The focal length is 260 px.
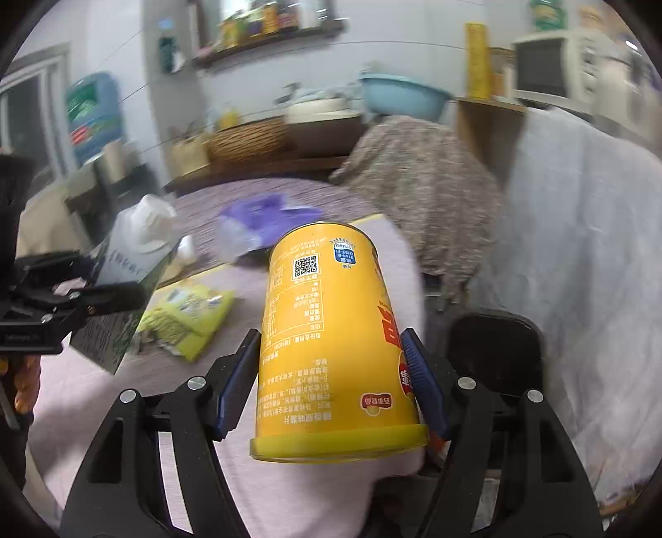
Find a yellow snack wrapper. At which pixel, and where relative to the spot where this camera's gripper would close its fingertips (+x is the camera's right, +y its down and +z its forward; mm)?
[186,319], offset (-166, 22, 122)

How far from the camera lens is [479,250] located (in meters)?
0.849

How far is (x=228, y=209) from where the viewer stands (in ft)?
1.062

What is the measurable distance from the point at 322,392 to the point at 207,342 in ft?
0.674

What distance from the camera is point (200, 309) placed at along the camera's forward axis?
262mm

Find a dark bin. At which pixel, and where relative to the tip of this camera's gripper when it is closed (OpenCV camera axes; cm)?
(497, 352), offset (33.8, 13.9, 29.7)

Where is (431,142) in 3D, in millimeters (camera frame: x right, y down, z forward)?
(302, -380, 674)

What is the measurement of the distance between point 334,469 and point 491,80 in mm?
1194

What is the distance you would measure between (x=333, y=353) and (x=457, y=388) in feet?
0.140

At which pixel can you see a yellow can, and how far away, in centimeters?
(331,331), 8.6 centimeters

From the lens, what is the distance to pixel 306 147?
0.750m

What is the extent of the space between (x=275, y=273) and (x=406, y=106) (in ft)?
2.671

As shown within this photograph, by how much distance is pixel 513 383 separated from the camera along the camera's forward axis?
38.1 centimetres

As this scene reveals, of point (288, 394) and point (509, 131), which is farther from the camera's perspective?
point (509, 131)

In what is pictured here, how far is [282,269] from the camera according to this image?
0.116 meters

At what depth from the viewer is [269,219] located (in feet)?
1.115

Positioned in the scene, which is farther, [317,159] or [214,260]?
[317,159]

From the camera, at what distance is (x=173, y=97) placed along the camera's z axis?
80.7 cm

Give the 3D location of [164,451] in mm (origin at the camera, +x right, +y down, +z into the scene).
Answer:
(-140, 154, 135)

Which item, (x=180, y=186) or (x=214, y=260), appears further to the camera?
(x=180, y=186)
